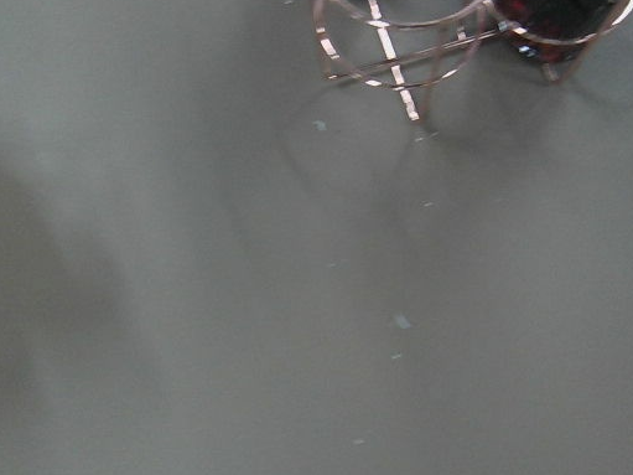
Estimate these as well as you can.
- What's the z-distance of the point at (263, 391) from the camera?
- Looks like 13.4 inches.
- Is it the case that the point at (415, 408) lies farther from the camera than the point at (104, 104)?
- No.
- distance camera the point at (450, 185)
- Its depth is about 13.8 inches.
- does the camera sit more than 30 inches from the point at (400, 102)
- No.
- Along the viewing direction, how far away is the point at (404, 46)?
- Maybe 14.6 inches.
- Check whether the distance from the camera to the point at (353, 119) exceeds 30 inches.
- No.
